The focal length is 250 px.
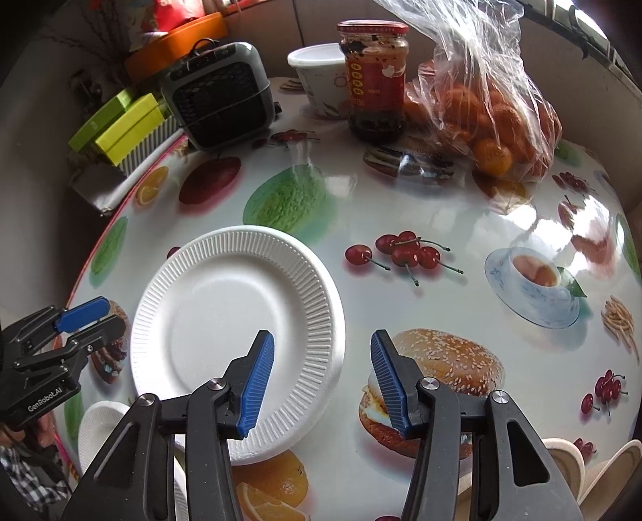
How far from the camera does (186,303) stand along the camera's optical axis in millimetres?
177

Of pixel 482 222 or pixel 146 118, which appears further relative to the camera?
pixel 146 118

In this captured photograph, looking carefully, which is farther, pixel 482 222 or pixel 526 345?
pixel 482 222

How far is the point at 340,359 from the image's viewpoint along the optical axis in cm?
13.1

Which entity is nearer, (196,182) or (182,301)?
(182,301)

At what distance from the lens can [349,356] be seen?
0.486 feet

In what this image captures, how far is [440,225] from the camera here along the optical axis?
0.586ft

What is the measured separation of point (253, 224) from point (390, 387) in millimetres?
174

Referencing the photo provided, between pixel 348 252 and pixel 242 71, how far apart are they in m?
0.23

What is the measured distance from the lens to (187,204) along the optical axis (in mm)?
243

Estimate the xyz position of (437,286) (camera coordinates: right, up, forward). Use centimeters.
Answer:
(8.1, -1.0, 15.8)

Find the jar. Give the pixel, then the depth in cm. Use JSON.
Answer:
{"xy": [375, 76], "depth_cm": 16.6}

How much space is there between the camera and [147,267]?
214 mm

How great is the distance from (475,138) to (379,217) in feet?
0.44

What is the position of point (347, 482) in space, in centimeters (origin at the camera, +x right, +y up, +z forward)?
(1.7, -12.9, 11.0)

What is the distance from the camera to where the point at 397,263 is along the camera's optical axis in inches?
6.72

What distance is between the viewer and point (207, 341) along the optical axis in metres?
0.16

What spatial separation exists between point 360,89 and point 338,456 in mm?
294

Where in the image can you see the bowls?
[594, 472]
